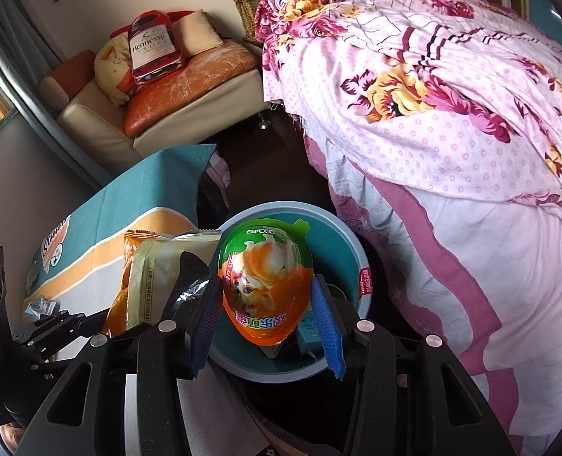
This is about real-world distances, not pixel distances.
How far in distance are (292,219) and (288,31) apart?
0.379 meters

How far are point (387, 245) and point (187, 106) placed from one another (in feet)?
2.885

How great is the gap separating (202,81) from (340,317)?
1.000 metres

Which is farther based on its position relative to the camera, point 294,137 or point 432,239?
point 294,137

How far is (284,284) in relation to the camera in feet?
0.368

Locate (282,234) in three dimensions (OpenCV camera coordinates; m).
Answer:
(0.001, 0.003, 0.122)

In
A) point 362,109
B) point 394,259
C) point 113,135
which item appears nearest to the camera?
point 362,109

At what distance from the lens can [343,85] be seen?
269mm

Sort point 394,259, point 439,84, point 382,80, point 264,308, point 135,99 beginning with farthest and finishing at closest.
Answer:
point 135,99
point 394,259
point 382,80
point 439,84
point 264,308

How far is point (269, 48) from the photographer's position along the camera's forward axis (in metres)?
0.443

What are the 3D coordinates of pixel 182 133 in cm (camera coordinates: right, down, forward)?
(-42.0, -40.7, 91.4)

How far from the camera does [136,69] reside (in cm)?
80.5

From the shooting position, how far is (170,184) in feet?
1.206

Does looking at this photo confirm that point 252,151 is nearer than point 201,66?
No

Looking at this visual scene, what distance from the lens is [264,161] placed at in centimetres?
106.5

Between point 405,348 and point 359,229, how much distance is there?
47.0 centimetres

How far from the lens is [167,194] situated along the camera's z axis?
0.346 metres

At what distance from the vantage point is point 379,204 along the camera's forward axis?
354 millimetres

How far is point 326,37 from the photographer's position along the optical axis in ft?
0.999

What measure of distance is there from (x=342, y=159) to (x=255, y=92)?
72.2 cm

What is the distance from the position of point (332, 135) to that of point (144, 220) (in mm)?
309

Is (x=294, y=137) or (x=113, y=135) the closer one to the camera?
(x=113, y=135)

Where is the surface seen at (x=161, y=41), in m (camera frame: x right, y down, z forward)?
(-0.567, -0.909, 0.787)
